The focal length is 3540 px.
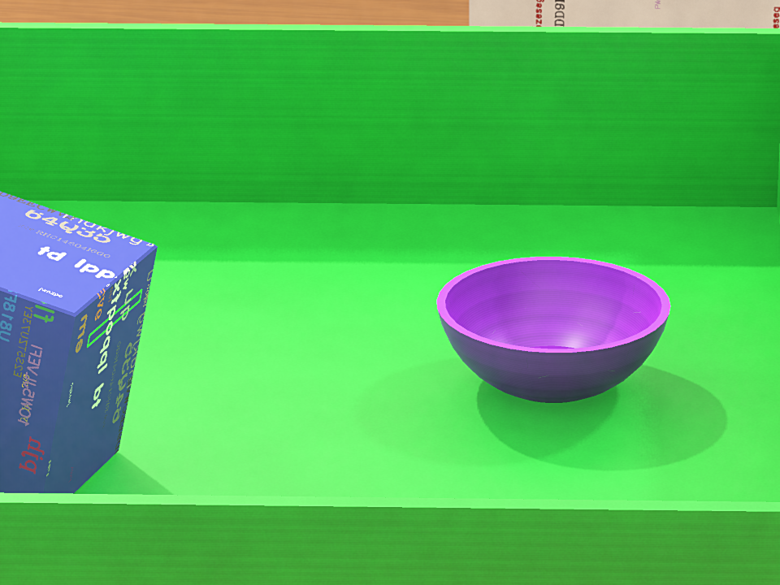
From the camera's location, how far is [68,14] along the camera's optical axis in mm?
3622

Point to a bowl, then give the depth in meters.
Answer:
[552, 320], 1.264 meters

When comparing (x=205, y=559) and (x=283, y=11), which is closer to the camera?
(x=205, y=559)

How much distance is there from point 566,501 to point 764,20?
6.536 feet

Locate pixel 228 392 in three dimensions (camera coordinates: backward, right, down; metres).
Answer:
(-1.235, -0.056, 0.035)

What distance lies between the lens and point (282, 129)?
1.38m

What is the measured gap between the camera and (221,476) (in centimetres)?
117.6

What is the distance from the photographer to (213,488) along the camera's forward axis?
116.8 cm

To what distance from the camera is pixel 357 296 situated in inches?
51.52

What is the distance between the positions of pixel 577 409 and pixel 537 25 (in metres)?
1.79

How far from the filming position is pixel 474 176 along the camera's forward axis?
4.541 ft

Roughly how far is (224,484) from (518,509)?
0.19 m

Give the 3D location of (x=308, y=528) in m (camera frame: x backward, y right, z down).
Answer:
(-1.004, -0.023, 0.067)

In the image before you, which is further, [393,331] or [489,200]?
[489,200]

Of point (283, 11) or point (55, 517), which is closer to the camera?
point (55, 517)

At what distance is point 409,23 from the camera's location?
359.2 centimetres

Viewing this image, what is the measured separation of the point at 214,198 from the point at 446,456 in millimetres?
239

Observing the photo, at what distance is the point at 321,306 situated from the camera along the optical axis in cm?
130.1
